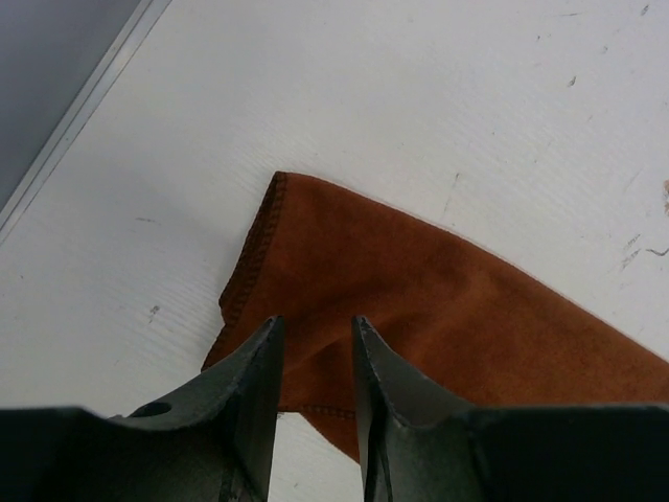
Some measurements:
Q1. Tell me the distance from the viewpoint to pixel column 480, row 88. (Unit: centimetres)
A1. Approx. 23.2 centimetres.

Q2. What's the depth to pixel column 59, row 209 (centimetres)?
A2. Approx. 20.8 centimetres.

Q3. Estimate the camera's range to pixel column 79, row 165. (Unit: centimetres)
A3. Approx. 20.8 centimetres.

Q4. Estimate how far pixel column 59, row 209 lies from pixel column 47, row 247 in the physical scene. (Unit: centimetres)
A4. Approx. 2.1 centimetres.

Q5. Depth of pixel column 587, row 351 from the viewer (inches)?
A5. Approx. 9.9 inches.

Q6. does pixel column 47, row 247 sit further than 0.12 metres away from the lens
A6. Yes.

